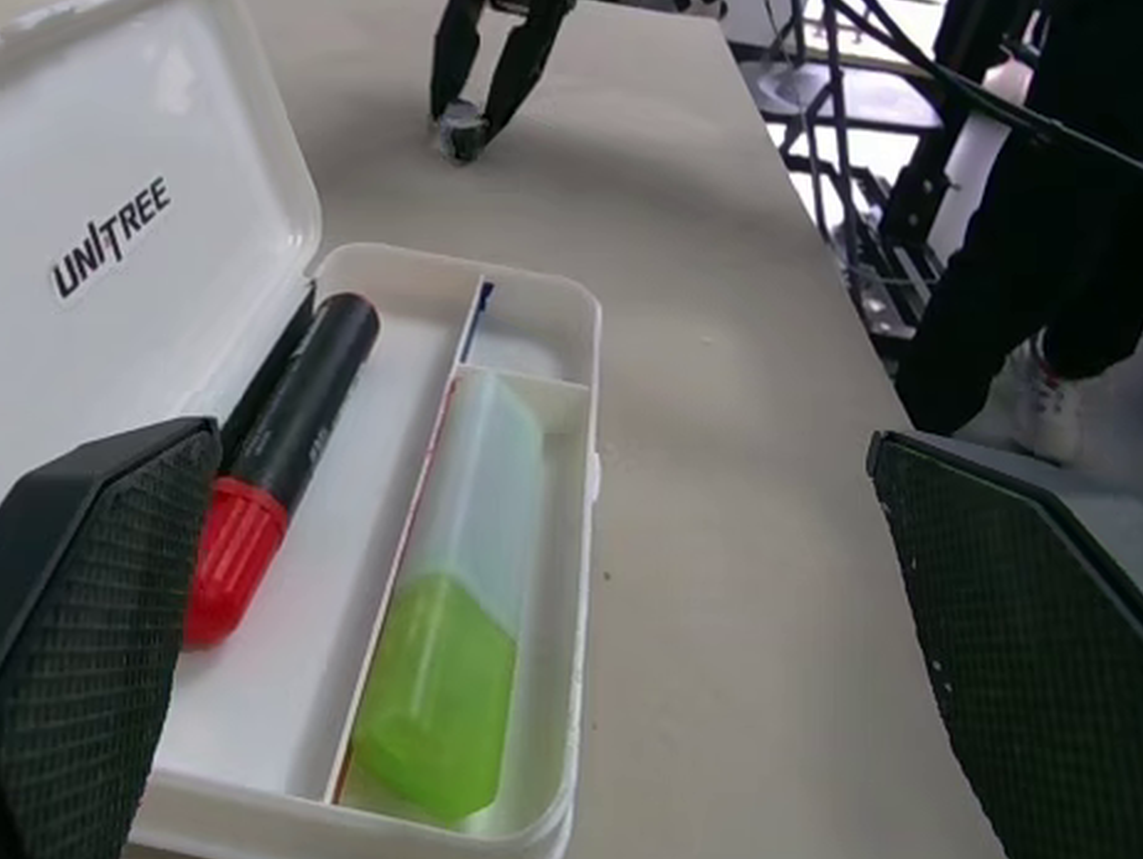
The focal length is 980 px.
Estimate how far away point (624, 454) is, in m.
0.244
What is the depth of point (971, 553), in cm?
8.3
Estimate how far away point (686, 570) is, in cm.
21.3
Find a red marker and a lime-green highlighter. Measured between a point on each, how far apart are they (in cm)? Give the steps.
Red marker: pixel (263, 488), depth ≈ 20.1 cm
Lime-green highlighter: pixel (439, 689), depth ≈ 16.5 cm
Difference across the image ≈ 4.8 cm
Depth difference = 20.1 - 16.5 = 3.6 cm
Distance = √(difference across the image² + depth difference²) = √(4.8² + 3.6²) = 6.0 cm
